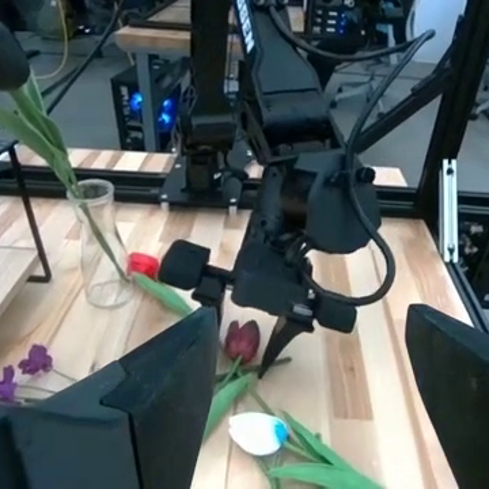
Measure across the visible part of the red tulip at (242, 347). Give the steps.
Physical span: about 3.7 cm
Endpoints: (242, 325), (242, 361)
Span in pixels = 361 - 325 = 36 px
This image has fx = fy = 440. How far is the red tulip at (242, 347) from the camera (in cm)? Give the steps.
Depth = focal length * physical span / span in pixels = 440 * 3.7 / 36 = 45.2 cm
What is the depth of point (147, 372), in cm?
7.0
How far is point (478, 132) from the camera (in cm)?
327.5
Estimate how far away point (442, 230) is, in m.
0.637
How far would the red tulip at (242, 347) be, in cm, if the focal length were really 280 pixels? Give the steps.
Depth = focal length * physical span / span in pixels = 280 * 3.7 / 36 = 28.8 cm
